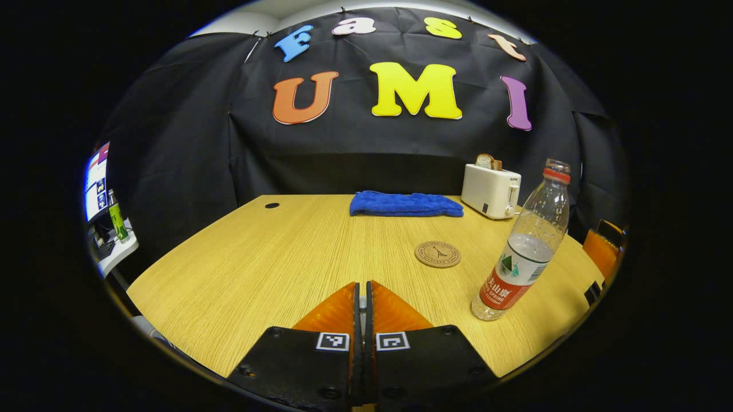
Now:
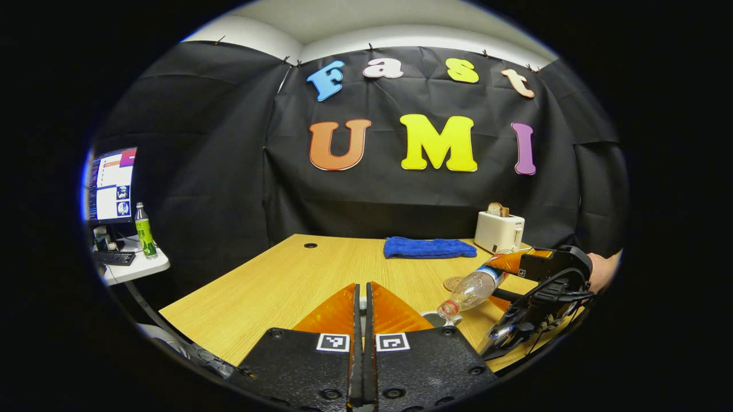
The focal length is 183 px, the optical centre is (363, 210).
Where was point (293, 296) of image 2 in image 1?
[231, 261]
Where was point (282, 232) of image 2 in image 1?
[250, 194]
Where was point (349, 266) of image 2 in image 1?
[304, 225]
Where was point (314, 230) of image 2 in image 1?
[282, 189]
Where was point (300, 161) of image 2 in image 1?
[263, 118]
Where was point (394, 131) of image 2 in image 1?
[364, 80]
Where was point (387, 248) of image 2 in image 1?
[355, 203]
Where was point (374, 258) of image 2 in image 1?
[337, 216]
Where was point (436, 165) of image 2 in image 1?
[413, 111]
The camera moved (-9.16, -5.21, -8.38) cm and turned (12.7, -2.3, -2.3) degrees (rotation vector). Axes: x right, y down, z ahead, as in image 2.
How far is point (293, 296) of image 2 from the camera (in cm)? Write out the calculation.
Match in image 1: (231, 261)
Lens distortion: too large to triangulate
Depth ≈ 32.5 cm
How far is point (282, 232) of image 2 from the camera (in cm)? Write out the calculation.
Match in image 1: (250, 194)
Lens distortion: too large to triangulate
Depth ≈ 89.1 cm
